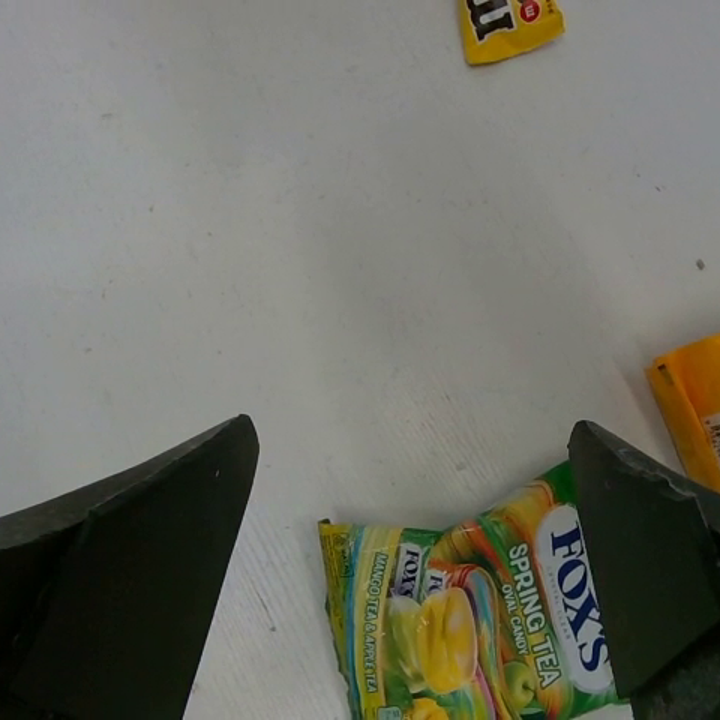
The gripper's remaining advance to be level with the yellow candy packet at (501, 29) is 32 centimeters.
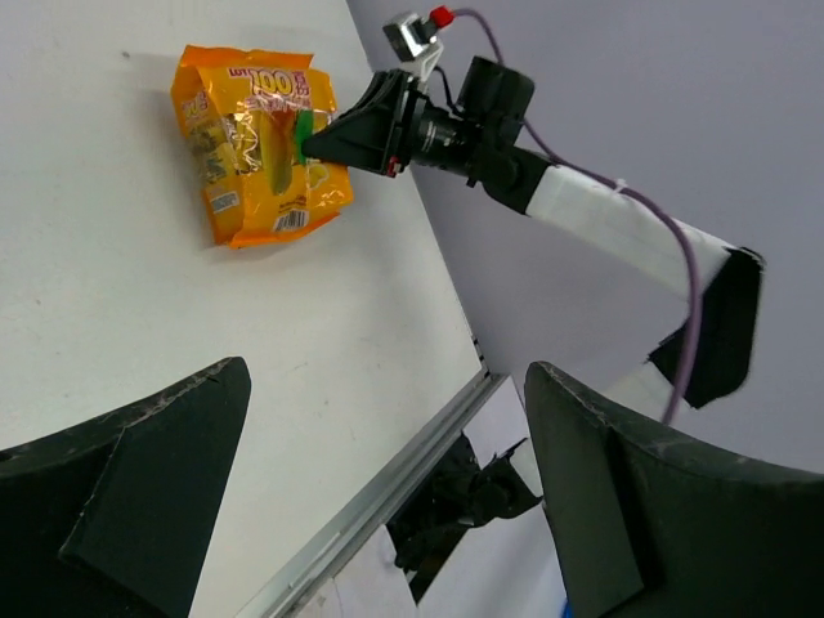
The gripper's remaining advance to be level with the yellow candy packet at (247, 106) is 33 centimeters.
